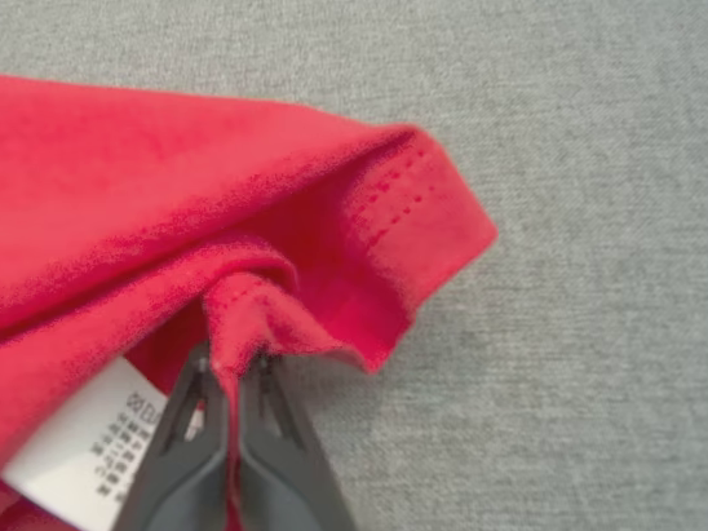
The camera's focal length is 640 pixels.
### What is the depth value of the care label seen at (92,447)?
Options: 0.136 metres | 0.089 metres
0.089 metres

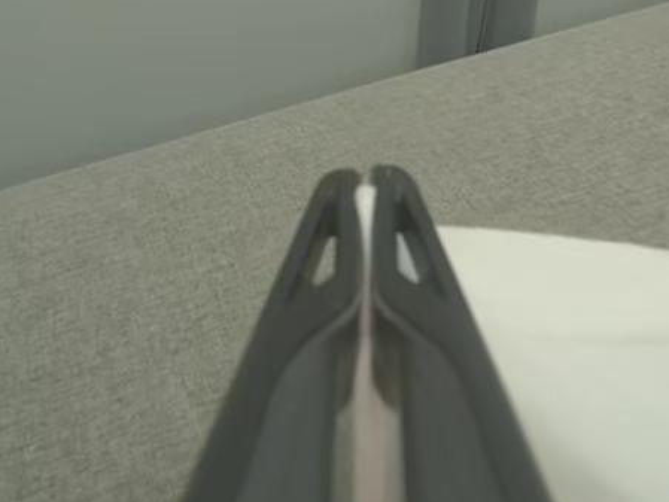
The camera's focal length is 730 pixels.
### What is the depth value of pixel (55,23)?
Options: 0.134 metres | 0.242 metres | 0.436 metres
0.436 metres

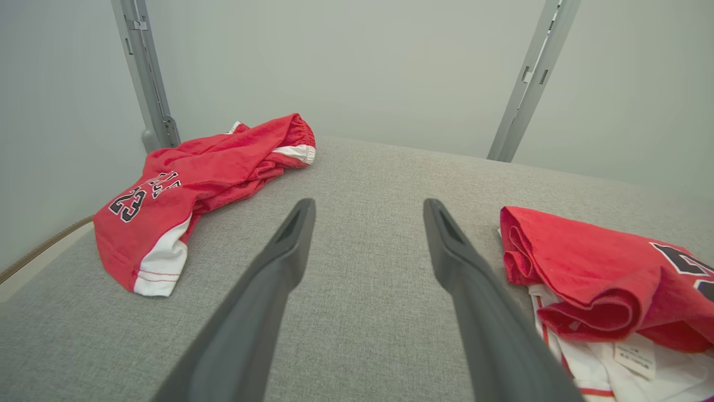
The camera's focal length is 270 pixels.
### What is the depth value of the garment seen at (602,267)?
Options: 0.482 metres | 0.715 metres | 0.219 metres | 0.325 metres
0.219 metres

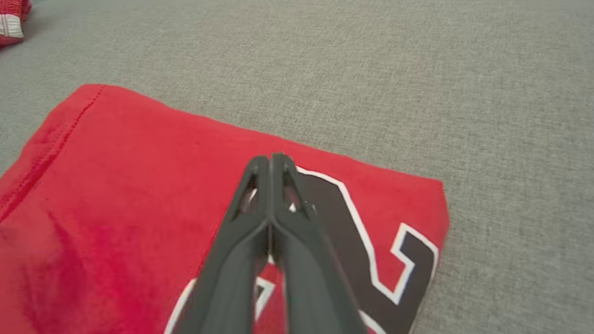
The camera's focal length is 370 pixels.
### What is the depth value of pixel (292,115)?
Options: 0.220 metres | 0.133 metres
0.220 metres

